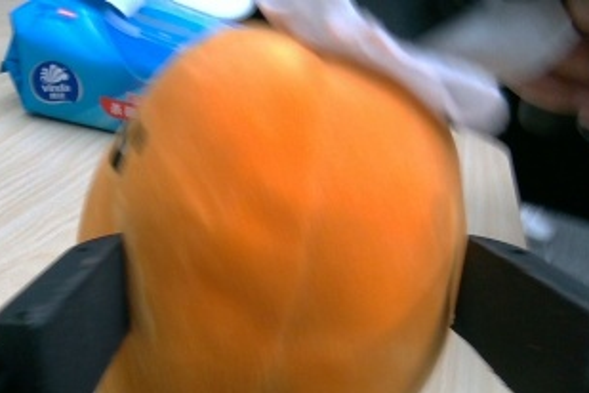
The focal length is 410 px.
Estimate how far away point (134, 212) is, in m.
0.085
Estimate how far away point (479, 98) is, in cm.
9.6
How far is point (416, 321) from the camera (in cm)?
8.3
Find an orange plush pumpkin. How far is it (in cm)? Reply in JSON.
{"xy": [279, 197], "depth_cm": 7.6}
